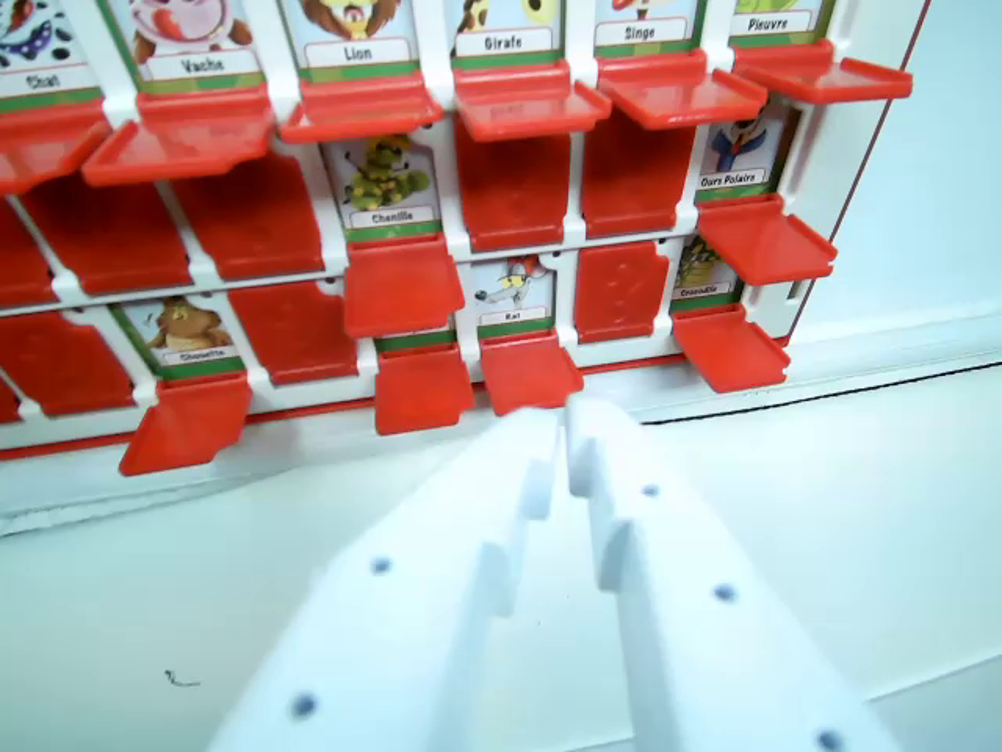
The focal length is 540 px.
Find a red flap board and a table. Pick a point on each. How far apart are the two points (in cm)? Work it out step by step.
Red flap board: at (517, 191), depth ~ 13.8 cm
Table: at (877, 517), depth ~ 21.9 cm
Difference across the image ~ 18.2 cm
Depth difference = 21.9 - 13.8 = 8.1 cm
Distance = sqrt(difference across the image**2 + depth difference**2) = sqrt(18.2**2 + 8.1**2) = 19.9 cm
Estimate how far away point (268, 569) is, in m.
0.193
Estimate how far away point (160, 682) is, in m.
0.187
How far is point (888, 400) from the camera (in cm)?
22.2
